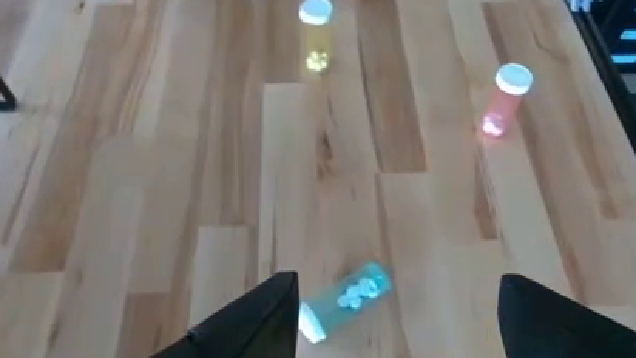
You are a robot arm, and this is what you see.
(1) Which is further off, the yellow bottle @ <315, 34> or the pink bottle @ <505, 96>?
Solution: It's the yellow bottle.
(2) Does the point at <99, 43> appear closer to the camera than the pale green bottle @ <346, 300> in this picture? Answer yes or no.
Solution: No
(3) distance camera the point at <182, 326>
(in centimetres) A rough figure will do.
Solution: Its depth is about 33 centimetres.
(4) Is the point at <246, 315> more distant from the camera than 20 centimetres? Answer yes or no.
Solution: No
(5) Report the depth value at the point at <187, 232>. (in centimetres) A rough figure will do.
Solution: 37 centimetres.
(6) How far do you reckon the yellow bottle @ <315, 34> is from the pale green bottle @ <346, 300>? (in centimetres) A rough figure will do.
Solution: 24 centimetres
